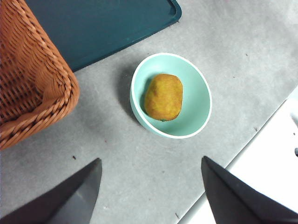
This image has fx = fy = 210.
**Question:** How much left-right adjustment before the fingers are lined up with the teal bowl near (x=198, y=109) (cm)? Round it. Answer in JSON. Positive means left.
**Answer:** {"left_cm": -7}

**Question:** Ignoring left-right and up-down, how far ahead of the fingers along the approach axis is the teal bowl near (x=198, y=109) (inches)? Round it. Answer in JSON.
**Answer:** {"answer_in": 7}

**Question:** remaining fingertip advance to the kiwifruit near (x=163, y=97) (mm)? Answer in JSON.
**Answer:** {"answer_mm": 169}

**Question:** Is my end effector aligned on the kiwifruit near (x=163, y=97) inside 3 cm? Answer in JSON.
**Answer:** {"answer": true}

